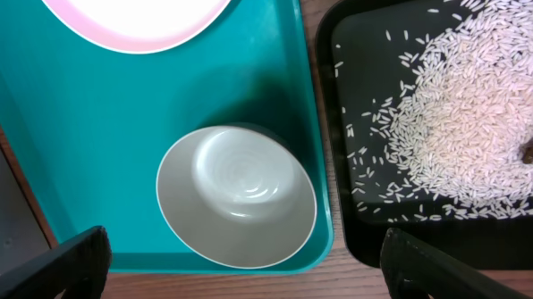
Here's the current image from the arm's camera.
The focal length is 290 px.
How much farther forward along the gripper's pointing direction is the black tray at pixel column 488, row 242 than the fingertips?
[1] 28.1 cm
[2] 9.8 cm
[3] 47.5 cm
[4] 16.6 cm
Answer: 2
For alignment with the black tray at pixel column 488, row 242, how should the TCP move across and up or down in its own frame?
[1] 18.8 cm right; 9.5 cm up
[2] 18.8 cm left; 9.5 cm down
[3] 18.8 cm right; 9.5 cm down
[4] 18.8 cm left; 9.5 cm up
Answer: 3
